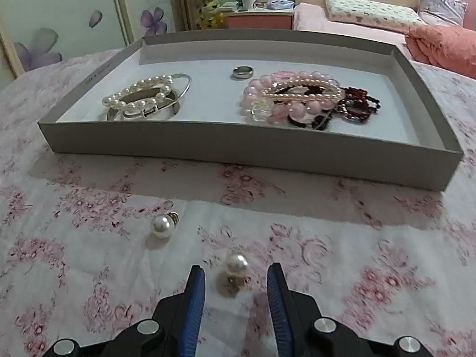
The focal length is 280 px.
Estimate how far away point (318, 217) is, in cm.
15.4
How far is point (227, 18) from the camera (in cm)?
165.3
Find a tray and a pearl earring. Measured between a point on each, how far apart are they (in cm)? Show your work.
Tray: pixel (408, 145), depth ≈ 13.6 cm
Pearl earring: pixel (164, 223), depth ≈ 15.0 cm
Offset across the image ≈ 14.3 cm
Depth offset = 15.0 - 13.6 = 1.4 cm
Straight-line distance = √(offset across the image² + depth offset²) = √(14.3² + 1.4²) = 14.4 cm
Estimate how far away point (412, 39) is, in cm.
105.4
